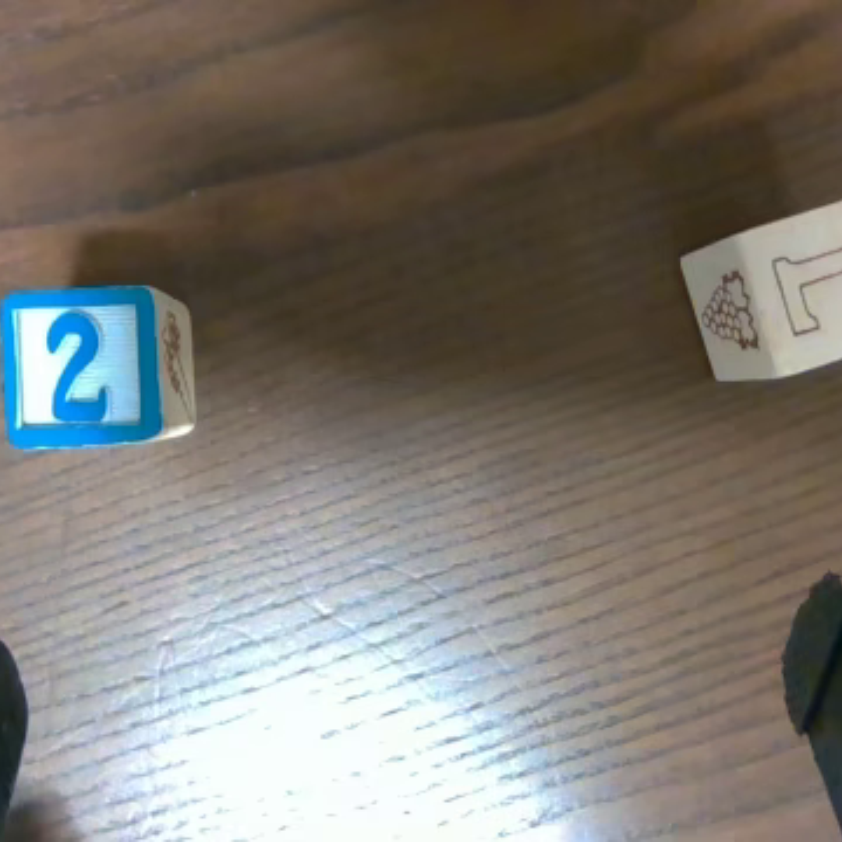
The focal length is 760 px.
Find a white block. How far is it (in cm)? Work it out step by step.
Pixel: (796, 284)
Opposite edges: (776, 224), (819, 365)
Size in pixels = sqrt((819 - 776)^2 + (365 - 224)^2) = 147 px
Physical size: about 2.9 cm
Depth = focal length * physical size / size in pixels = 760 * 2.9 / 147 = 15.0 cm
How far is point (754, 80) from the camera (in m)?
0.181
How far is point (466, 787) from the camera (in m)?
0.179
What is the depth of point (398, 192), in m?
0.177
